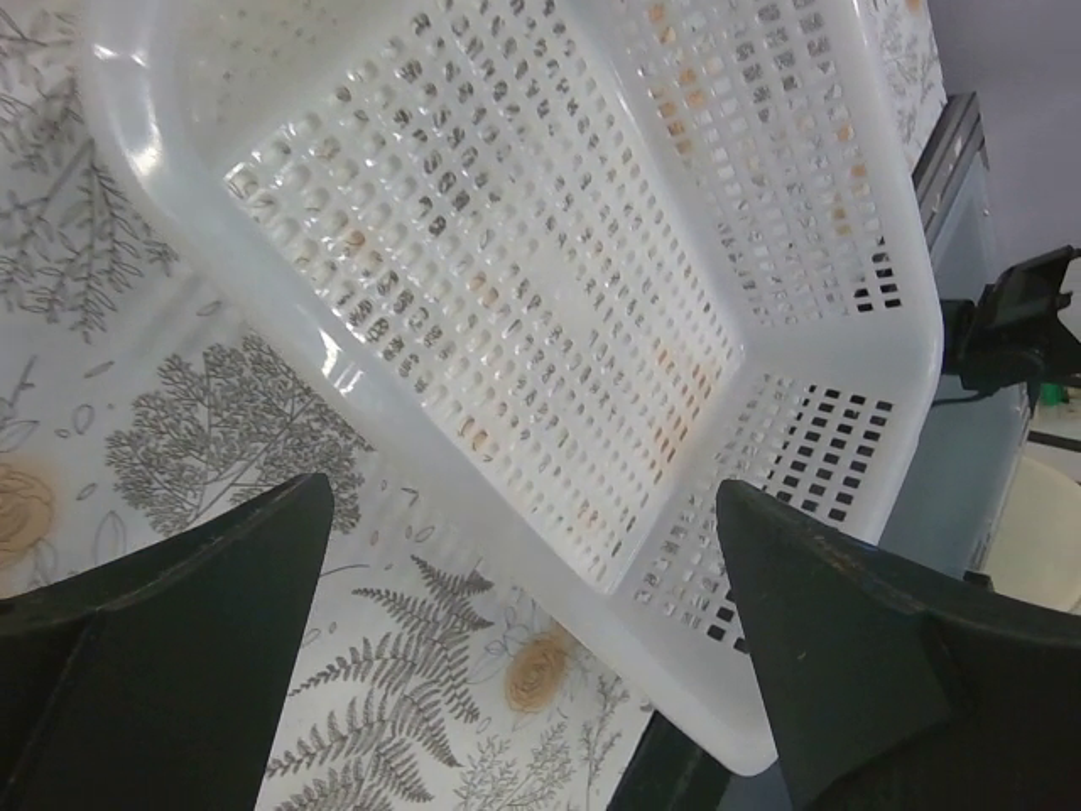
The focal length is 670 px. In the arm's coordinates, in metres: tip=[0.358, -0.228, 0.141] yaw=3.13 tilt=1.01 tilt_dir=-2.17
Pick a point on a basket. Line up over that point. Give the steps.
Basket: pixel (592, 252)
Where the gripper would land: (302, 437)
Error right in the picture ≈ 0.147 m
Error up in the picture ≈ 0.081 m
Picture right, in the arm's axes = (cos(yaw), sin(yaw)) = (cos(3.13), sin(3.13)) = (-1.000, 0.012)
Picture up, in the arm's axes = (-sin(yaw), cos(yaw)) = (-0.012, -1.000)
Move = error right * picture right + error up * picture up = 0.147 * (-1.000, 0.012) + 0.081 * (-0.012, -1.000) = (-0.148, -0.079) m
Goal = tip + move = (0.358, -0.228) + (-0.148, -0.079) = (0.210, -0.307) m
Length of the move = sqrt((-0.148)^2 + (-0.079)^2) = 0.168 m
Lined up before moving (within 0.02 m)? 0.168 >= 0.02, so no
